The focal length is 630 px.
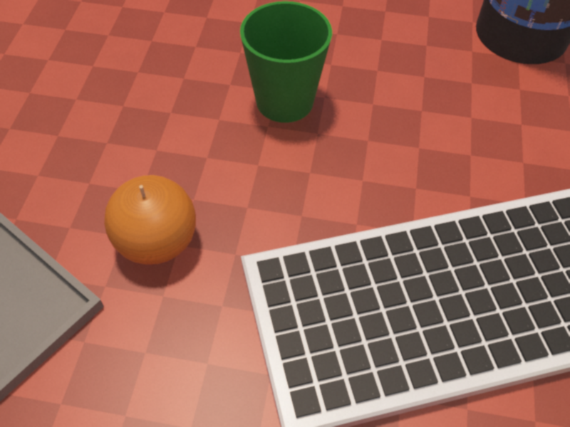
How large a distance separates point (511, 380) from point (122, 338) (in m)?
0.255

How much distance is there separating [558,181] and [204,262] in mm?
289

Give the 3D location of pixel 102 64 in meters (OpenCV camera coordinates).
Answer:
(-0.166, -0.136, 0.574)

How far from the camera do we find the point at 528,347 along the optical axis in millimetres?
408

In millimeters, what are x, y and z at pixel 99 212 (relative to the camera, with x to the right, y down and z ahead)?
(-142, -1, 483)

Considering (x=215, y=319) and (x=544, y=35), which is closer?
(x=215, y=319)

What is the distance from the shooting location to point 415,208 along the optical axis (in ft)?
1.606

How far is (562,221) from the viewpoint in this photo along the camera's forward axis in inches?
18.40

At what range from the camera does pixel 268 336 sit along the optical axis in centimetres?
41.3

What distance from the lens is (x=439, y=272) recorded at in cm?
44.2

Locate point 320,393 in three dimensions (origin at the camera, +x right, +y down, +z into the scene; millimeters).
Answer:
(22, 112, 393)

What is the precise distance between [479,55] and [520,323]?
280mm

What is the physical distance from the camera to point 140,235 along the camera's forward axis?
415 mm

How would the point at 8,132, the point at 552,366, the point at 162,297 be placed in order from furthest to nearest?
the point at 8,132 → the point at 162,297 → the point at 552,366

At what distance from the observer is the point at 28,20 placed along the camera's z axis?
60.6 cm

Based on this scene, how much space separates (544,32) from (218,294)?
0.364 metres

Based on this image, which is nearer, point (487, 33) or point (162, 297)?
point (162, 297)

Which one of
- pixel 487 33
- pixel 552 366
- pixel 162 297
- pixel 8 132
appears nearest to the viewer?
pixel 552 366

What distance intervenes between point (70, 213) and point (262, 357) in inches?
7.41

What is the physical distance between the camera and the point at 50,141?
0.522 m

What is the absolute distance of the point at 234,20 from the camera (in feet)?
2.002

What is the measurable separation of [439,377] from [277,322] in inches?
4.30
